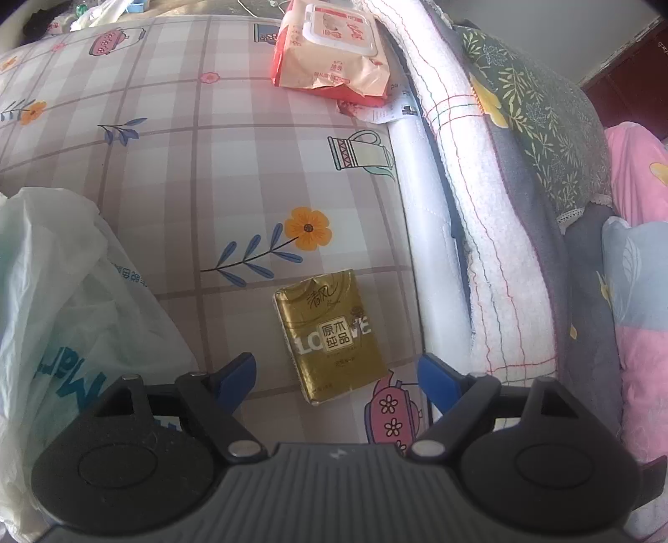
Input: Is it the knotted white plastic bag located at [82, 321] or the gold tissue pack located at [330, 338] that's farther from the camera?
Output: It would be the gold tissue pack.
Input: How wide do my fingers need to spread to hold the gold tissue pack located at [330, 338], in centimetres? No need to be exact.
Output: Maybe 5cm.
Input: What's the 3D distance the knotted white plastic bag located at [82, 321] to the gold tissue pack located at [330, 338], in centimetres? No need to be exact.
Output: roughly 14cm
